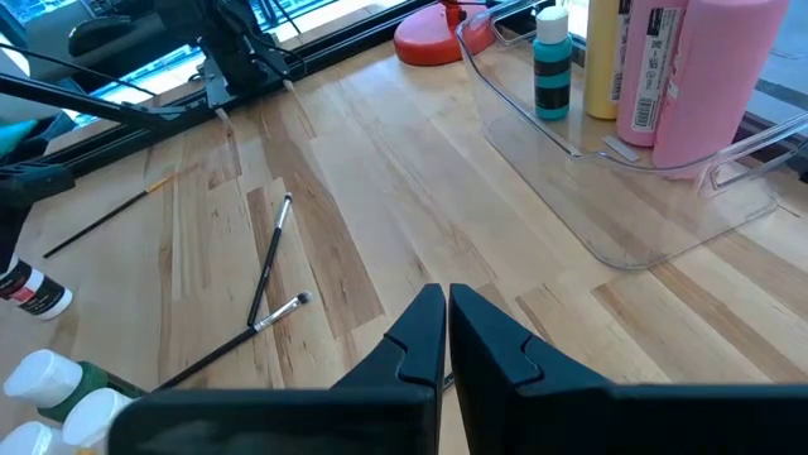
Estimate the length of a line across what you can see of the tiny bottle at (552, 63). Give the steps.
Real span ≈ 3.2 cm
Opposite edges: (534, 63), (570, 63)
Span in the image = 570 - 534 = 36 px
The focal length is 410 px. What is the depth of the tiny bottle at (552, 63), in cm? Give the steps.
Distance from the camera = focal length · real span / span in the image = 410 · 3.2 / 36 = 36.4 cm
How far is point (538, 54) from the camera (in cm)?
37.2
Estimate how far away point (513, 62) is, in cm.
50.5
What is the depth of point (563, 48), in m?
0.362
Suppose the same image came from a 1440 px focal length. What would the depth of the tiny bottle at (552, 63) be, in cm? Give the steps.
Distance from the camera = focal length · real span / span in the image = 1440 · 3.2 / 36 = 128.0 cm
